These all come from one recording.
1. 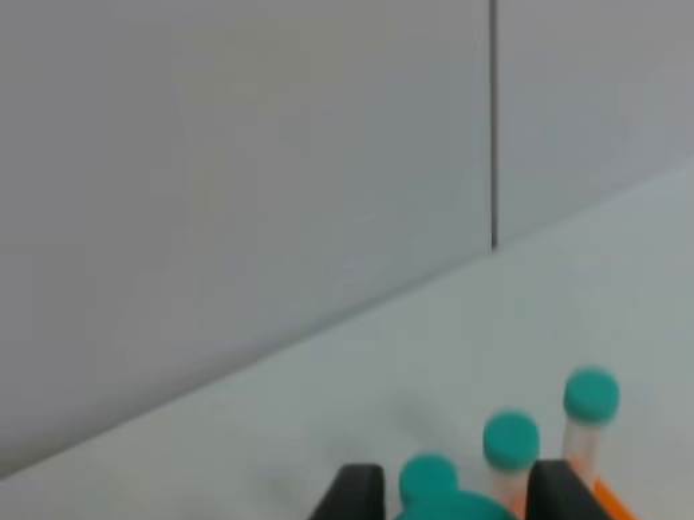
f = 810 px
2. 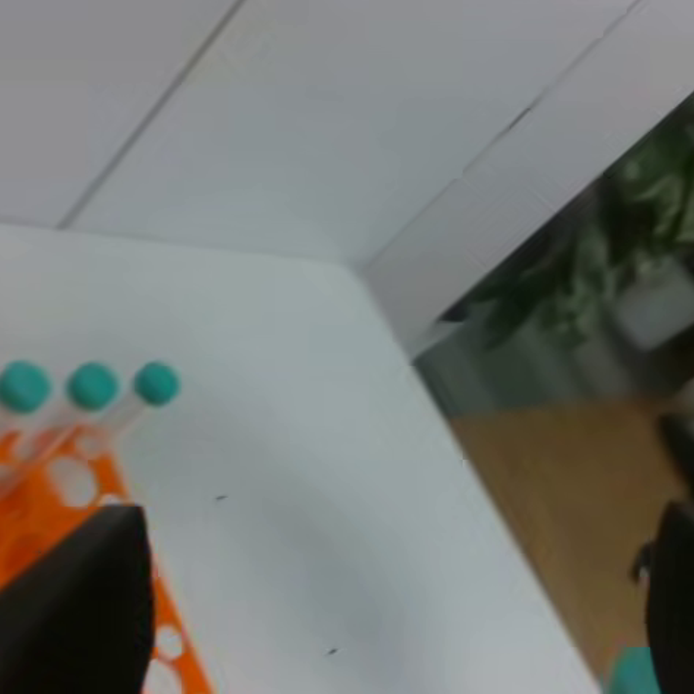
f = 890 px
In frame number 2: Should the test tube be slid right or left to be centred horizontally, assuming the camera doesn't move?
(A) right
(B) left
(A)
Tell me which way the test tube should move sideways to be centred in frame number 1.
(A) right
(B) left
(B)
